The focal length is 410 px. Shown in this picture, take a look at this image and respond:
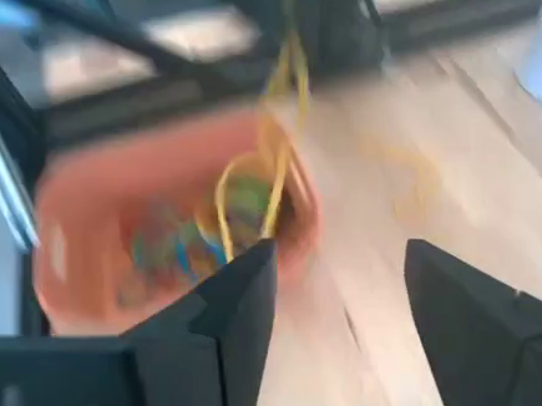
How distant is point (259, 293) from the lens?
0.090m

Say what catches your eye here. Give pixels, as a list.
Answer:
- yellow band (268,150)

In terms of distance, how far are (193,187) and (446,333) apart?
34.0 cm

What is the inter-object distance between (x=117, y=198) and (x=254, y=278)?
12.93 inches

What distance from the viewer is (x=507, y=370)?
0.061 meters

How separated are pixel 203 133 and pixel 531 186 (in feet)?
1.047

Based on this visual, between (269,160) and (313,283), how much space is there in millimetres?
121

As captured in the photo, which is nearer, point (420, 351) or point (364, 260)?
point (420, 351)

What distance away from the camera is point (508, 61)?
48.0 cm

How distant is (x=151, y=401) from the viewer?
0.043 metres

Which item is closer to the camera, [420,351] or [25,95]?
[420,351]

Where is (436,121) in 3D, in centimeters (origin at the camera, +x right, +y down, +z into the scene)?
(18.5, -9.1, 43.7)

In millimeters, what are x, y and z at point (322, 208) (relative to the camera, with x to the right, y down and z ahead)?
(50, 5, 388)

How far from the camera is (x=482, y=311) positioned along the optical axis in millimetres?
67

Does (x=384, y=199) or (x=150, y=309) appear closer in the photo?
(x=150, y=309)

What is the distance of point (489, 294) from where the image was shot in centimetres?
7.1

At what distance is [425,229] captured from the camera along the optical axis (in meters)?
0.366

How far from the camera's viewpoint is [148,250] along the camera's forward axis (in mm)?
355
